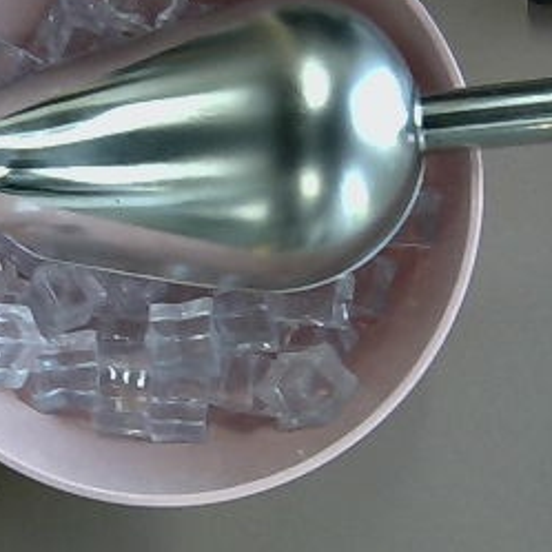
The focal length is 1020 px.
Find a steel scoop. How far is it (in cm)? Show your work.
Location: (236, 149)
Edge pixels: (328, 3), (401, 222)
Size in the image = √((401 − 328)² + (222 − 3)²) = 231 px
Physical size ≈ 7.1 cm
Depth = focal length × physical size ÷ size in the image = 1020 × 7.1 ÷ 231 = 31.4 cm
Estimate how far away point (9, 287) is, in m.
0.362
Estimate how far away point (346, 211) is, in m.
0.311
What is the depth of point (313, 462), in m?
0.316
